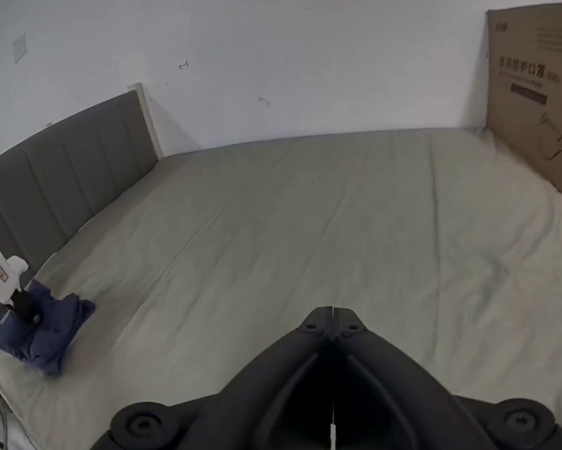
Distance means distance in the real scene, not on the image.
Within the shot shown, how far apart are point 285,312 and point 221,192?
0.484m

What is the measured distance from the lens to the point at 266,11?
832 mm

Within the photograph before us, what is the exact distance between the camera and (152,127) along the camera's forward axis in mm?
1221

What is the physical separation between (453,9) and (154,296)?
4.174ft

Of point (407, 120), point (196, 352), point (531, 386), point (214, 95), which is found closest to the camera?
point (531, 386)

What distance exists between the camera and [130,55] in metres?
1.035

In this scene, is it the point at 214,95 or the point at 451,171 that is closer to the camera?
the point at 451,171

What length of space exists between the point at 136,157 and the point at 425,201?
3.782 ft

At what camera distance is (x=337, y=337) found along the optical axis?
0.085 meters

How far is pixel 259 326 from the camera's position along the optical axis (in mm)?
398

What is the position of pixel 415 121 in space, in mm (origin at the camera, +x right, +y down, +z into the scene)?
(534, -415, 954)

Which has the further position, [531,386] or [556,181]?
[556,181]

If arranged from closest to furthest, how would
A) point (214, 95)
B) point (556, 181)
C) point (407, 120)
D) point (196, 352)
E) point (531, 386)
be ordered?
1. point (531, 386)
2. point (196, 352)
3. point (556, 181)
4. point (407, 120)
5. point (214, 95)

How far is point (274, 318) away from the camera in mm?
403

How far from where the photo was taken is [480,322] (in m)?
0.297

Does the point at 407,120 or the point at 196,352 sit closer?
the point at 196,352

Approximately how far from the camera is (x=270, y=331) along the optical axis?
0.384m

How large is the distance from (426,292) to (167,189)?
0.851m

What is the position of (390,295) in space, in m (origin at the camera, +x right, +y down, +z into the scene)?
(0.162, 0.110, 0.384)

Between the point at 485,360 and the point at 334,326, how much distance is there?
31.6 centimetres

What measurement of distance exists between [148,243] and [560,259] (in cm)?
88.8

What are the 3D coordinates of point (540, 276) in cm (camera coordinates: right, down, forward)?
(41.8, 10.1, 30.7)

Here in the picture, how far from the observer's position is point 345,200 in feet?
2.050
